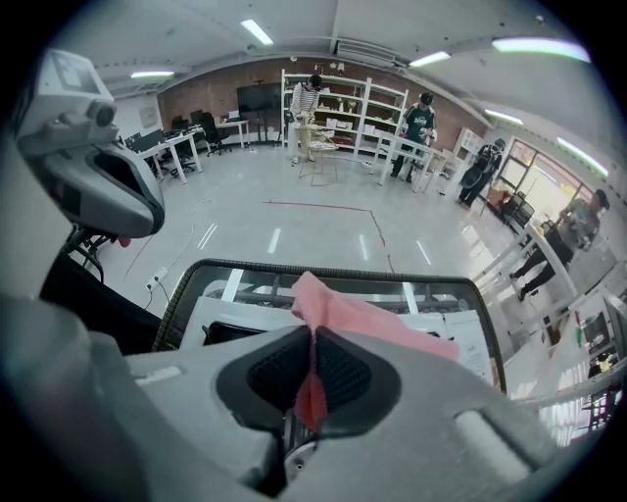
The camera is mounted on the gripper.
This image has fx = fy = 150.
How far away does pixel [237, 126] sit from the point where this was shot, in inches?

123.7 inches

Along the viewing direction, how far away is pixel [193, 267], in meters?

0.225 meters

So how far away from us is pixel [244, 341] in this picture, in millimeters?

72 millimeters

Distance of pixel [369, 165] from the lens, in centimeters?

274.6 centimeters

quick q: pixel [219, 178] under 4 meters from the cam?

yes

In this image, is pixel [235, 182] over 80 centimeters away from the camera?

yes

